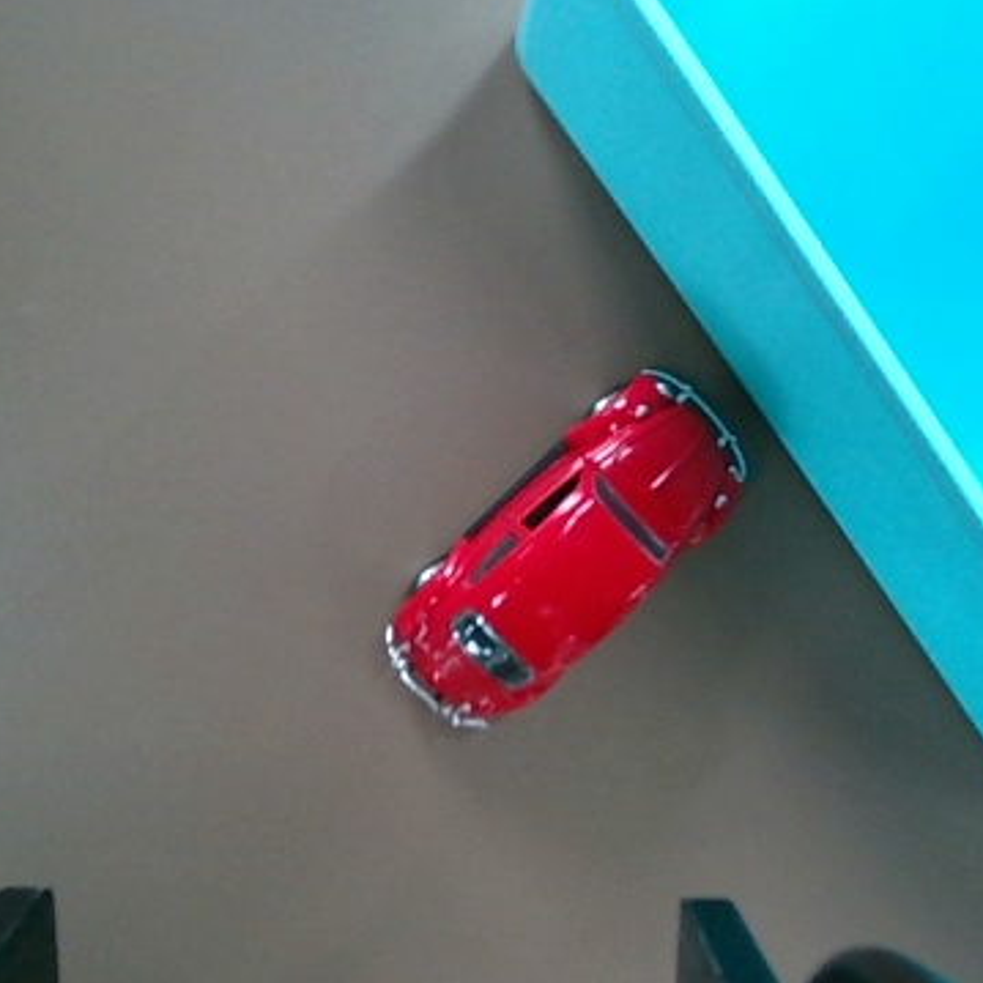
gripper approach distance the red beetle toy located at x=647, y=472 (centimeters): 11.4
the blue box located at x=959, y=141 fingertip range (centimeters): 27.1
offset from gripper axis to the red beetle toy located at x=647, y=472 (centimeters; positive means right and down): [+6.3, -6.2]
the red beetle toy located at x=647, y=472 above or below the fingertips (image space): above
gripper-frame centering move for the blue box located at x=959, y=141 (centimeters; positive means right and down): [+16.0, -15.4]
